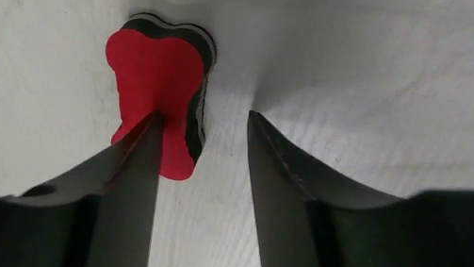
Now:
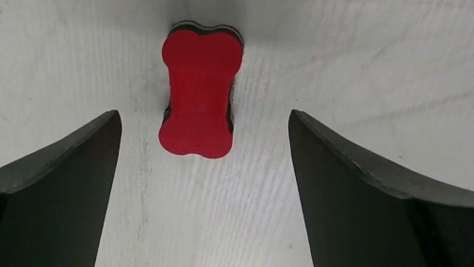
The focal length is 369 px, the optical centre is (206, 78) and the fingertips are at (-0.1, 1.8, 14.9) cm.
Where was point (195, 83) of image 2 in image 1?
[148, 97]
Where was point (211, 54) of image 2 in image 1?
[165, 64]
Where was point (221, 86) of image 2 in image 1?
[179, 101]
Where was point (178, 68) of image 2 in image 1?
[126, 74]
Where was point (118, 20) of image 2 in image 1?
[74, 5]
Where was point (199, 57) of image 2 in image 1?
[151, 65]
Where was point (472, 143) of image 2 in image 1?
out of view
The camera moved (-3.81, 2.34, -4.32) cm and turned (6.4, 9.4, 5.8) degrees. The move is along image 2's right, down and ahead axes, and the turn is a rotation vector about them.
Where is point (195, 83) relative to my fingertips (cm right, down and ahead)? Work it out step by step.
Same point in image 1: (148, 97)
Lens distortion: small
Corrected for the turn = (148, 97) rotated by (-6.4, -9.4, -5.8) degrees = (87, 150)
Shift in x = 87 - 195 = -108 px
Pixels from centre = 87 - 206 = -119 px
Depth = (focal length · move right - pixels from centre · move ahead) / shift = (369 · (-3.81) - (-119) · (-4.32)) / (-108) = (-1405.89 - 514.08) / (-108) = -1919.97 / (-108) = 17.8 cm
Right of the camera = (x - centre x) · depth / focal length = (195 - 206) · 17.8 / 369 = -0.5 cm
Down from the camera = (y - centre y) · depth / focal length = (83 - 78) · 17.8 / 369 = 0.2 cm
From the fingertips = (right, down, depth) - fingertips = (-0.5, 0.2, 17.8) - (-0.1, 1.8, 14.9) = (-0.4, -1.6, 2.9) cm
Would closing now pinch that exact spot? no
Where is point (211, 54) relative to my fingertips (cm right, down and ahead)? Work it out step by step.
Same point in image 1: (165, 64)
Lens distortion: small
Corrected for the turn = (165, 64) rotated by (-6.4, -9.4, -5.8) degrees = (103, 113)
Shift in x = 103 - 211 = -108 px
Pixels from centre = 103 - 206 = -103 px
Depth = (focal length · move right - pixels from centre · move ahead) / shift = (369 · (-3.81) - (-103) · (-4.32)) / (-108) = (-1405.89 - 444.96) / (-108) = -1850.85 / (-108) = 17.1 cm
Right of the camera = (x - centre x) · depth / focal length = (211 - 206) · 17.1 / 369 = 0.2 cm
Down from the camera = (y - centre y) · depth / focal length = (54 - 78) · 17.1 / 369 = -1.1 cm
From the fingertips = (right, down, depth) - fingertips = (0.2, -1.1, 17.1) - (-0.1, 1.8, 14.9) = (0.3, -2.9, 2.2) cm
Would closing now pinch that exact spot? no
